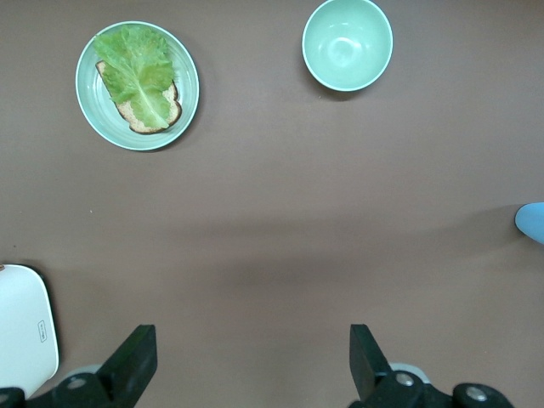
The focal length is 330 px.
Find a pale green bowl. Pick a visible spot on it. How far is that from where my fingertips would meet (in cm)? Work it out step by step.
Where the fingertips would meet: at (254, 332), depth: about 16.4 cm
Pale green bowl: at (348, 34), depth: about 51.4 cm
Ahead = object depth - fingertip depth = 51.4 - 16.4 = 35.0 cm
Right of the fingertips: about 12.7 cm
Down from the fingertips: about -33.4 cm
Distance = sqrt(ahead^2 + right^2 + down^2) = sqrt(35.0^2 + 12.7^2 + (-33.4)^2) = 50.0 cm
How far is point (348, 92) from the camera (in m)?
0.55
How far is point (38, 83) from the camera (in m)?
0.55
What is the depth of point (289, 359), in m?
0.63
